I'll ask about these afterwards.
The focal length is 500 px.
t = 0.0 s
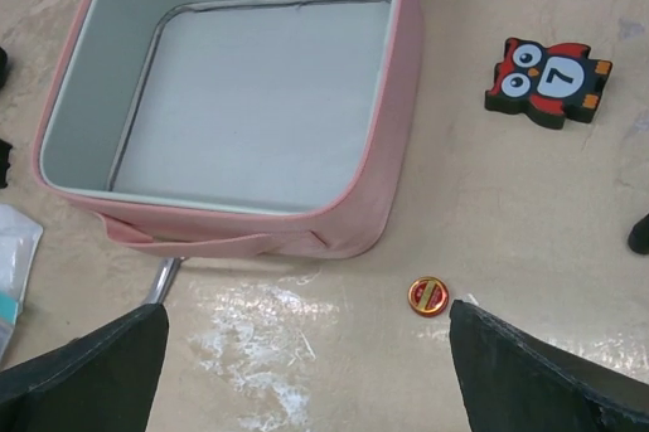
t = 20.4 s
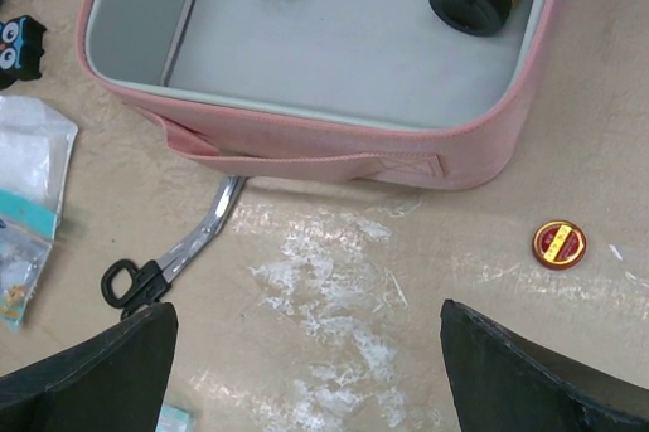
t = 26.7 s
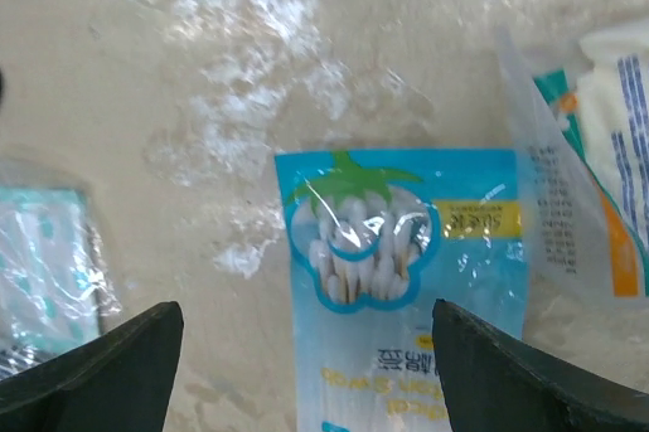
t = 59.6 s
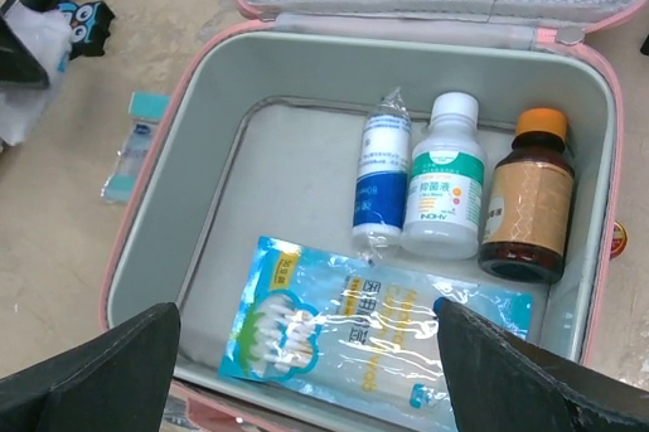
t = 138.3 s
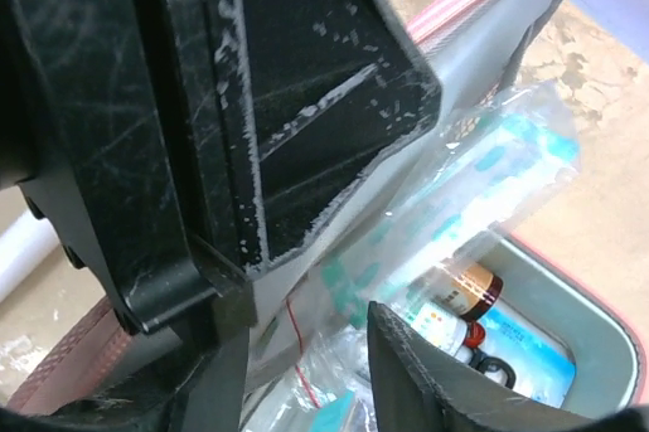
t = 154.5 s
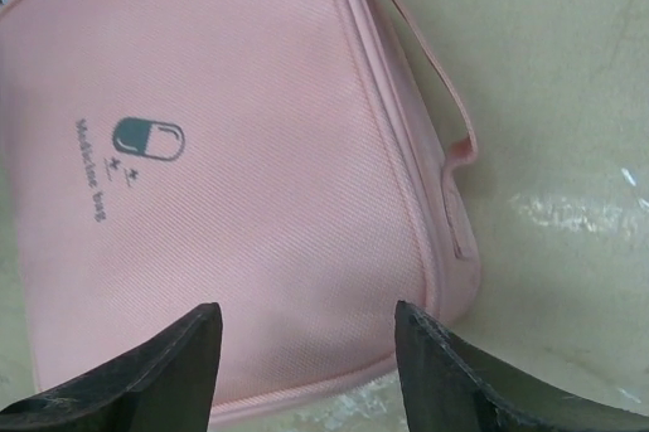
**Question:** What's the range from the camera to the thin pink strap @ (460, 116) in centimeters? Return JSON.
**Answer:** {"estimate_cm": 26.0}

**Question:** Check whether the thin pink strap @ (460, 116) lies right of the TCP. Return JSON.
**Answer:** {"estimate": true}

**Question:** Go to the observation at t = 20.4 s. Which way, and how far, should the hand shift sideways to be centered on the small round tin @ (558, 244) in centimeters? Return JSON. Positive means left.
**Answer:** {"left_cm": -13.2}

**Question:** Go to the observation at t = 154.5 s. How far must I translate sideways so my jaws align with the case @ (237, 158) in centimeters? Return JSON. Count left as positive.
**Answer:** {"left_cm": 2.8}

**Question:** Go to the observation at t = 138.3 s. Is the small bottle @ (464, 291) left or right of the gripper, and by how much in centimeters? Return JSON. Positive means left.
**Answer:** {"left_cm": -12.3}

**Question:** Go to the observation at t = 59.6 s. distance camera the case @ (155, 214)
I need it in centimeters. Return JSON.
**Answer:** {"estimate_cm": 30.8}

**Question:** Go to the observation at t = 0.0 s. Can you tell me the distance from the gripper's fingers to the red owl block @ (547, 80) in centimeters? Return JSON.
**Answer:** {"estimate_cm": 26.7}

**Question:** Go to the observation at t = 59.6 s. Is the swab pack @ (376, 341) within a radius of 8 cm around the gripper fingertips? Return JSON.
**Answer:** {"estimate": false}

